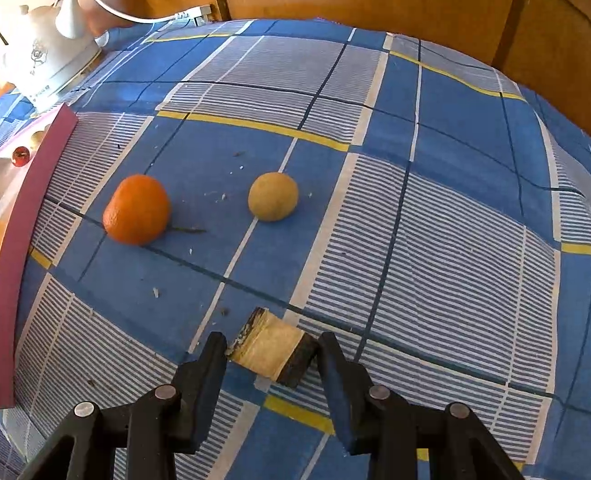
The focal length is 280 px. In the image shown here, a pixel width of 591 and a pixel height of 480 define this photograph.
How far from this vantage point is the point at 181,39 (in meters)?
0.275

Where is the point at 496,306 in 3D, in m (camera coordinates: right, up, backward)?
(0.117, -0.034, -0.126)

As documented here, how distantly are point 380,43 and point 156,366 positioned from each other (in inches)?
13.43

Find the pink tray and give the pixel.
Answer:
(28, 219)

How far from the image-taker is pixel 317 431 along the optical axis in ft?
0.345

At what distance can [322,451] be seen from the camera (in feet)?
0.329

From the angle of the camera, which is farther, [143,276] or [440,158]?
[440,158]

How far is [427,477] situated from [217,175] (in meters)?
0.214

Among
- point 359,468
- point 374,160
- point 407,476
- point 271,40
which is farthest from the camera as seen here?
point 271,40

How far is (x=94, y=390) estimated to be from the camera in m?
0.111

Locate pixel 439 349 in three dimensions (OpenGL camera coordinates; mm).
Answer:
(74, -53, -119)

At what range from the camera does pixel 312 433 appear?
105 mm

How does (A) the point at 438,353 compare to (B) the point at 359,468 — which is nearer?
(B) the point at 359,468

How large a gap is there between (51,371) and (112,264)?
0.088 m

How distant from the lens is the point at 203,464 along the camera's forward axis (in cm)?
9.7

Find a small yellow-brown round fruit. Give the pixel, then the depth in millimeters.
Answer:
(272, 196), 141 millimeters

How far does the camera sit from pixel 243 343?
0.100 metres

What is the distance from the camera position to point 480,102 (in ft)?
0.649

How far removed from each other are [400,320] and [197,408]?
0.331 feet
